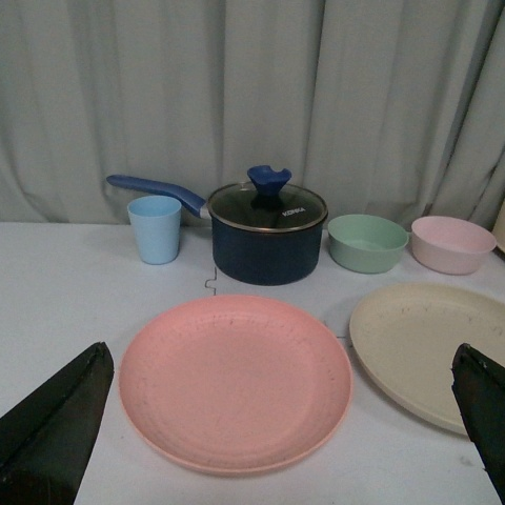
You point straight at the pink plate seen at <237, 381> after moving 6 mm left and 253 mm down.
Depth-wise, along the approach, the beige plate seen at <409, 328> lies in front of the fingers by 313 mm.
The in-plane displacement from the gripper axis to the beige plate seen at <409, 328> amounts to 200 mm right and 253 mm down.
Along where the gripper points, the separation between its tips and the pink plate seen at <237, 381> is 231 mm.
